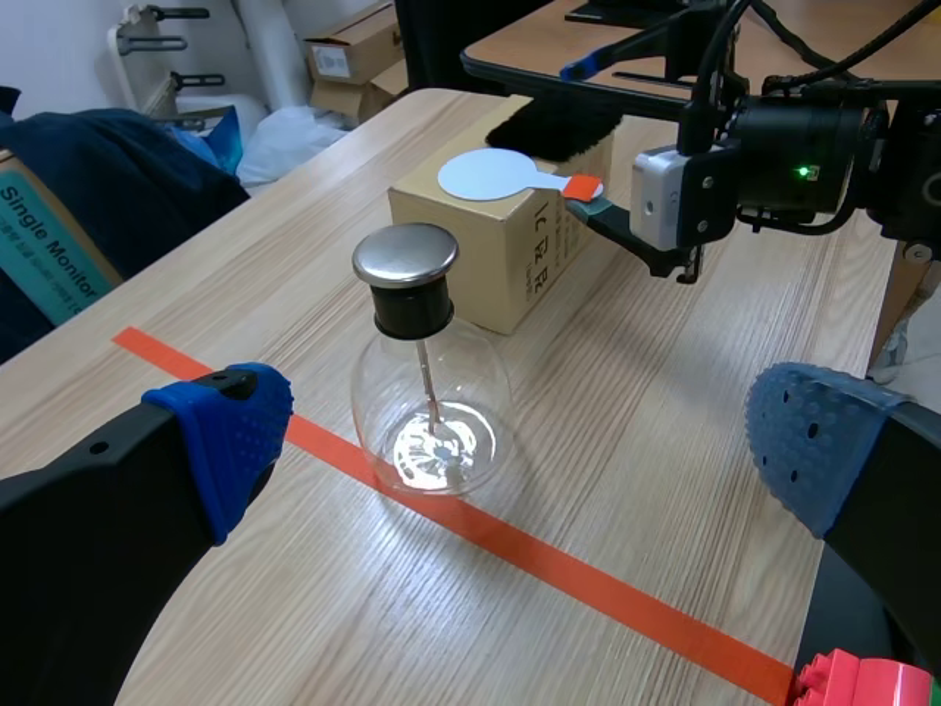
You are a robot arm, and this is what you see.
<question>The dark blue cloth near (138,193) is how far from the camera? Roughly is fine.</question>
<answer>About 22 inches.</answer>
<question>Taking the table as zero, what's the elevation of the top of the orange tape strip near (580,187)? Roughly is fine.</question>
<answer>It reaches 4 inches.</answer>
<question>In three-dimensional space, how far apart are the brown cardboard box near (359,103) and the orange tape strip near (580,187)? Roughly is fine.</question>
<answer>~76 inches</answer>
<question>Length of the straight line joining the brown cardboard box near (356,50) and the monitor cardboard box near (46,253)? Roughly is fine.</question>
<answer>About 69 inches.</answer>
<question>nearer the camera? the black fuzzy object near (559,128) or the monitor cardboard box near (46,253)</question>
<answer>It looks like the black fuzzy object is nearer.</answer>
